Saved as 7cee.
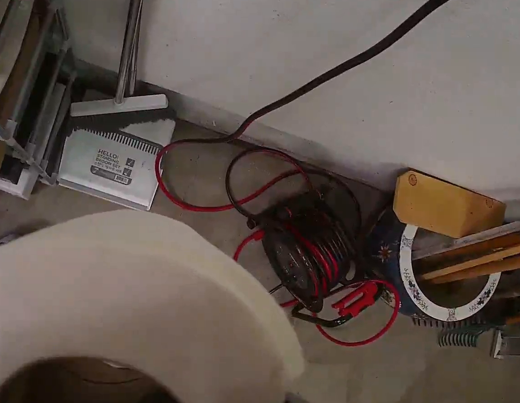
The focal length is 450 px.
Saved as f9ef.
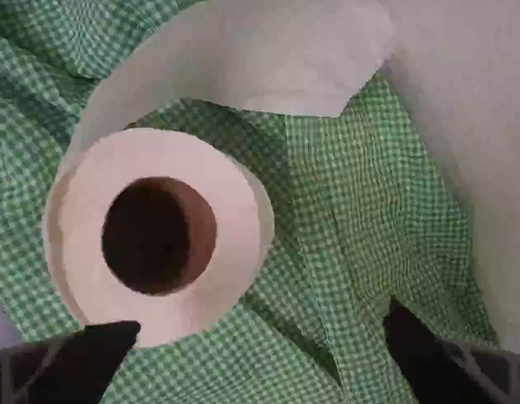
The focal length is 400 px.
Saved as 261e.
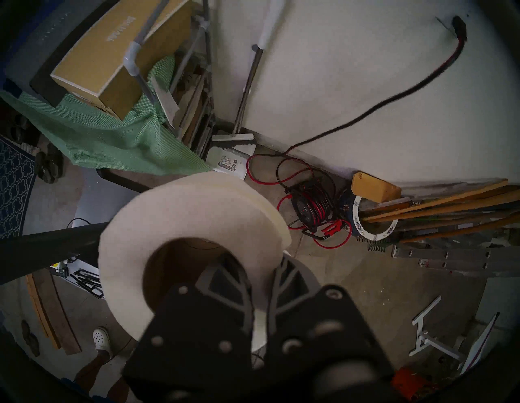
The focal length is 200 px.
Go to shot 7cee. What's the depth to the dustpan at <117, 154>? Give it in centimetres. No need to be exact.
Roughly 123 cm.

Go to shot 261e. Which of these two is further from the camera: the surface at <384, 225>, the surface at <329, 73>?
The surface at <384, 225>.

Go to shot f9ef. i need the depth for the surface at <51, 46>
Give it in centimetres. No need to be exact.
Roughly 26 cm.

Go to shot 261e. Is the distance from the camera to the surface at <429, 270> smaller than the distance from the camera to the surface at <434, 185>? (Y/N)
N.

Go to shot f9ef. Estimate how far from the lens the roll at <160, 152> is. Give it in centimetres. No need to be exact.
Roughly 16 cm.

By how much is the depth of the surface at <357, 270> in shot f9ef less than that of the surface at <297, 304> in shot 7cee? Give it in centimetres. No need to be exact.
105 cm.

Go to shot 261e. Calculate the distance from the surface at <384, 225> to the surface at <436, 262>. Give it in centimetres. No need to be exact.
Roughly 47 cm.

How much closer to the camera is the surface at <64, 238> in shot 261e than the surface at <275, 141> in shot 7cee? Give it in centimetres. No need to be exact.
66 cm.

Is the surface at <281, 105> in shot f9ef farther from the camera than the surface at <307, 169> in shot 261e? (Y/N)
N.

